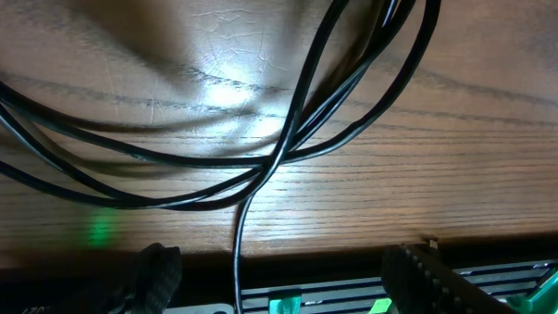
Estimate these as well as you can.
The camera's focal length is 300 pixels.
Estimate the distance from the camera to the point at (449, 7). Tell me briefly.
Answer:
Roughly 0.119 m from the viewpoint.
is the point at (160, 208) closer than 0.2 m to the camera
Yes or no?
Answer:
yes
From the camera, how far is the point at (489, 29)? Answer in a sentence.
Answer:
I'd estimate 0.127 m.
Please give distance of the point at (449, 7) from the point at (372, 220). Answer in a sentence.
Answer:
It's about 0.133 m.
